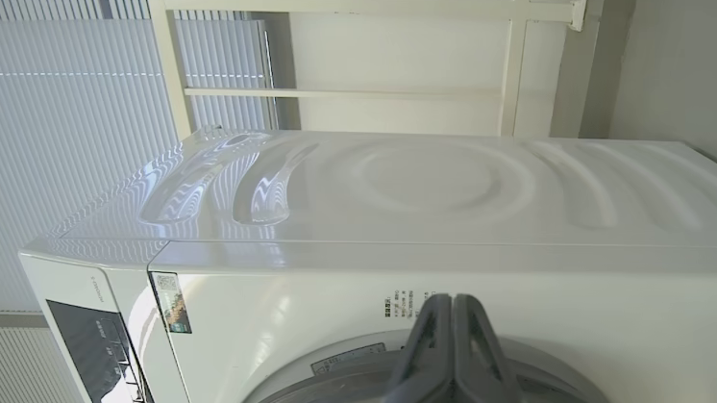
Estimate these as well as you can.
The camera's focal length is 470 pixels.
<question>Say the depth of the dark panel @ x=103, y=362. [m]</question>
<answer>0.446 meters.</answer>
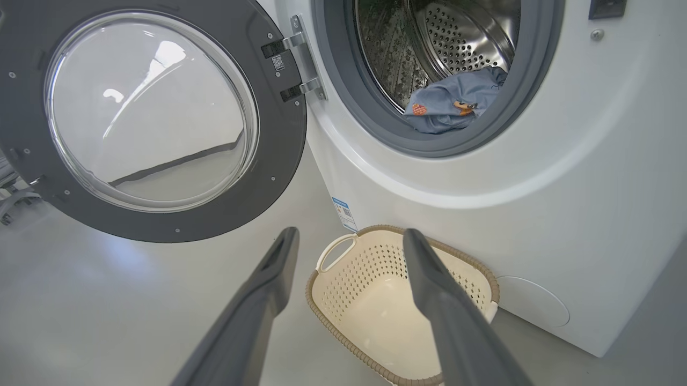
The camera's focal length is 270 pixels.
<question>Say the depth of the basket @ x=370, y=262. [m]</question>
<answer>0.573 meters.</answer>
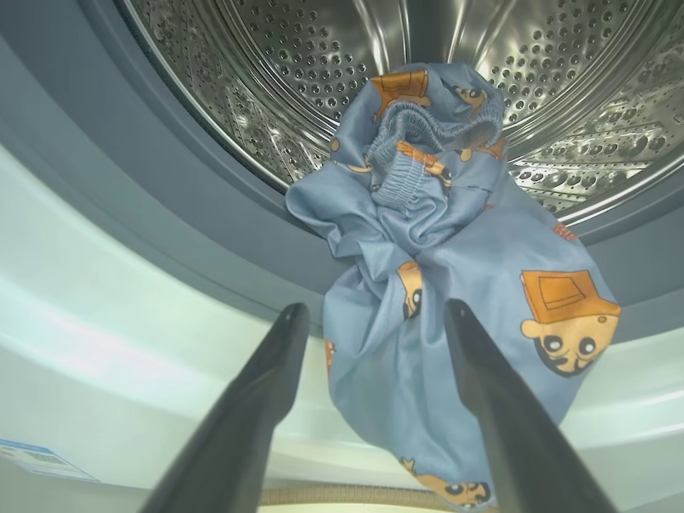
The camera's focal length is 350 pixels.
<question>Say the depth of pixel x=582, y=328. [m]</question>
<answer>0.122 meters.</answer>
